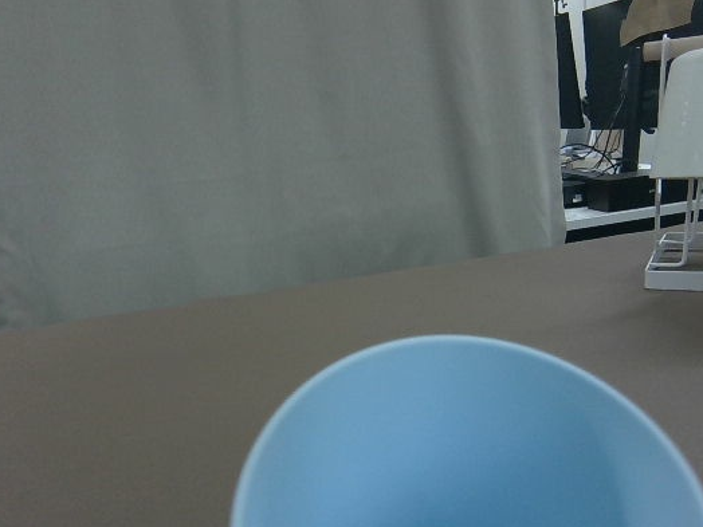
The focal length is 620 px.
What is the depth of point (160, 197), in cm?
105.2
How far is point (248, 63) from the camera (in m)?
1.042
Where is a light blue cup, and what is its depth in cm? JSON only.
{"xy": [443, 475], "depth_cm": 17.7}
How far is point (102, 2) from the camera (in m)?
0.976
